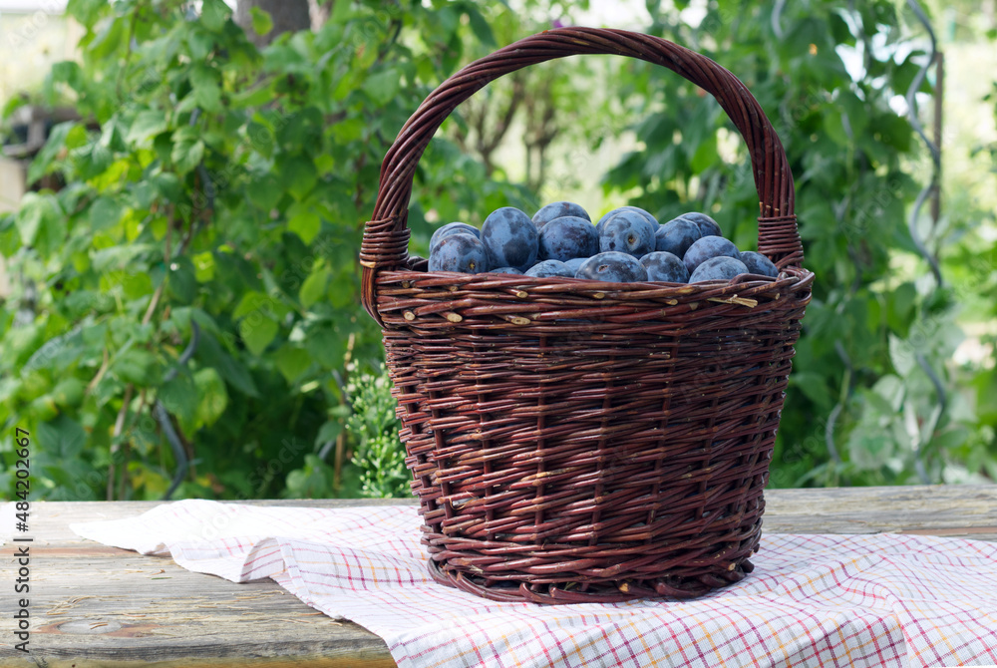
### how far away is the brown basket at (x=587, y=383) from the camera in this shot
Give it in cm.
70.6

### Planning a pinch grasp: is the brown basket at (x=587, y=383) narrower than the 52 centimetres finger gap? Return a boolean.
True

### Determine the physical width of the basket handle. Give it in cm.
24.6

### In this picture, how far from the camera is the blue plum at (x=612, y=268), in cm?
70.8

